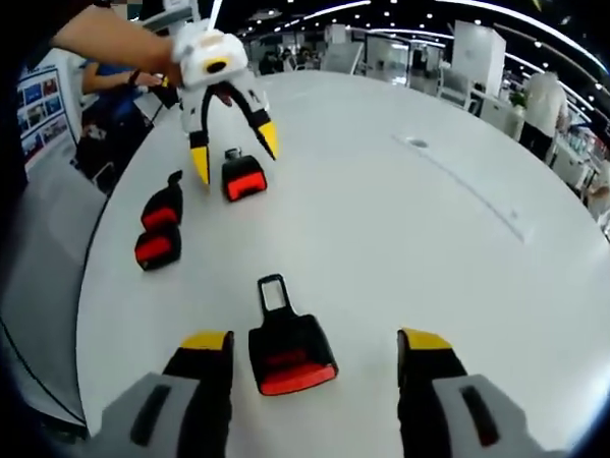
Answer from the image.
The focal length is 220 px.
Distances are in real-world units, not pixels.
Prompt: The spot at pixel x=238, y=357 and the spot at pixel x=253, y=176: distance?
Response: About 187 millimetres, straight-line.

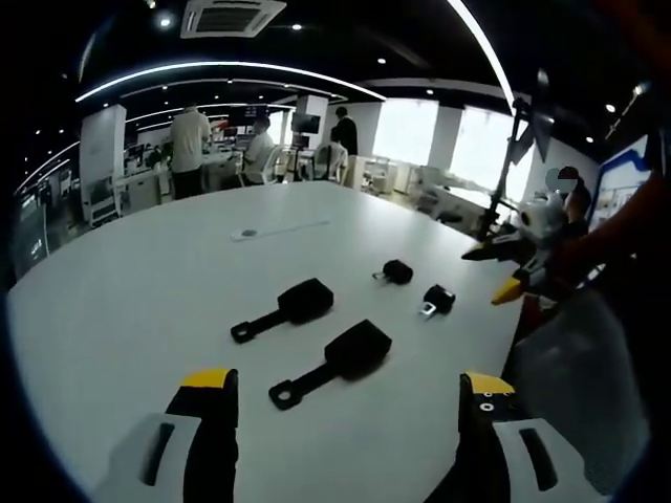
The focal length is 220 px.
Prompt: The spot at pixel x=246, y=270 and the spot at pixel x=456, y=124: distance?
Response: About 4614 millimetres, straight-line.

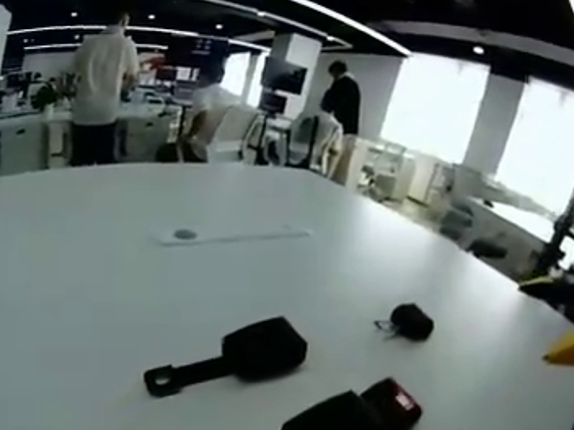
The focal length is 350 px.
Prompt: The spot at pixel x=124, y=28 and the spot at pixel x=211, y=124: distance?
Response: About 1100 millimetres, straight-line.

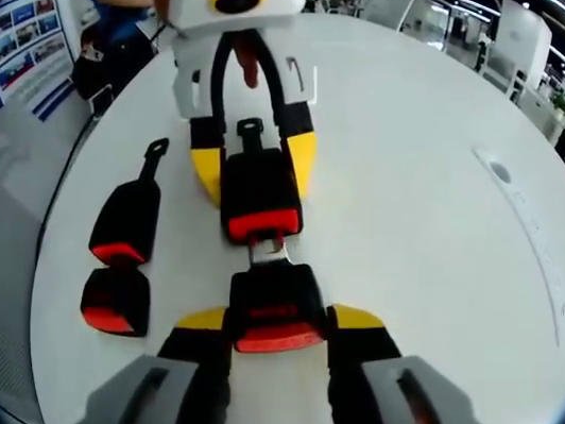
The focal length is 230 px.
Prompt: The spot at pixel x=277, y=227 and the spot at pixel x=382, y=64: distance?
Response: About 462 millimetres, straight-line.

